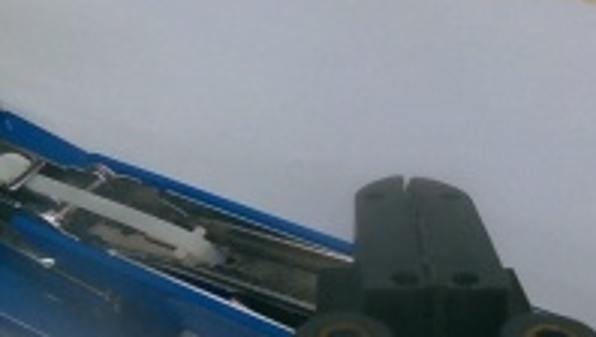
Prompt: From the camera, how far is point column 299, row 67? (in cm) Round it. Leave out the unit.
Response: 23

Prompt: Please compute the straight-line distance between point column 540, row 130 and point column 70, row 311. (in cm) Round it. Leave out the unit.
Response: 15

Prompt: Is point column 594, row 191 further away from the camera than point column 70, row 311?
Response: yes

Prompt: How much distance separates the camera from point column 540, row 118? (in cm) Round it. Leave out the unit.
Response: 21

